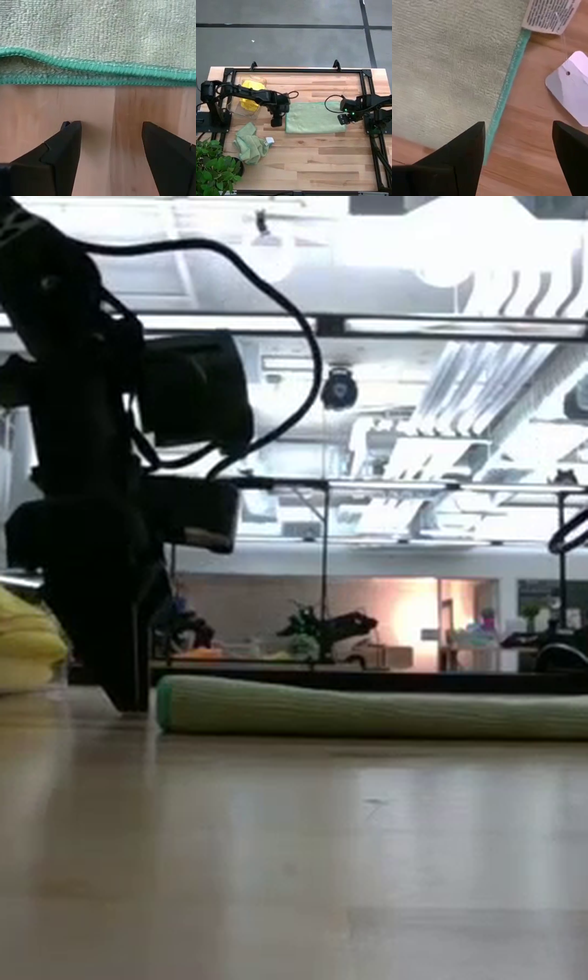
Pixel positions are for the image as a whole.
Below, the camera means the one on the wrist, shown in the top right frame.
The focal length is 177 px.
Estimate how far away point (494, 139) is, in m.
0.157
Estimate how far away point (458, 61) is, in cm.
13.4
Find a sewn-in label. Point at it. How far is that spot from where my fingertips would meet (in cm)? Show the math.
Where the fingertips would meet: at (521, 128), depth ≈ 10.9 cm
Sewn-in label: at (550, 13), depth ≈ 11.2 cm
Ahead = object depth - fingertip depth = 11.2 - 10.9 = 0.3 cm
Right of the fingertips ≈ 1.9 cm
Down from the fingertips ≈ -7.2 cm
Straight-line distance = sqrt(ahead^2 + right^2 + down^2) = sqrt(0.3^2 + 1.9^2 + (-7.2)^2) = 7.5 cm
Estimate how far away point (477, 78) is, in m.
0.137
